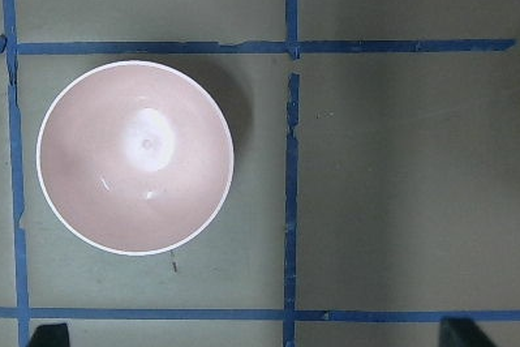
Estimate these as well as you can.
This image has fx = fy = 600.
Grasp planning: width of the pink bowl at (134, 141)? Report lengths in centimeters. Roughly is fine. About 15 cm.
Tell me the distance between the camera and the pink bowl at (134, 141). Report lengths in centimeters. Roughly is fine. About 52 cm.
